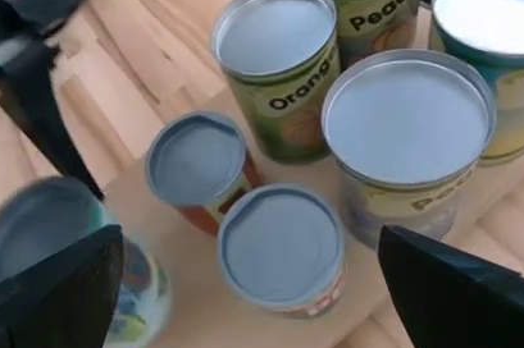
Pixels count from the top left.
1. What is the two-direction offset between the gripper axis and the shelved cans? No need to be exact.
7 centimeters right and 1 centimeter up.
2. Report the distance the shelved cans lies ahead of the fingertips along the gripper's heading. No need to be exact.
8 centimeters.
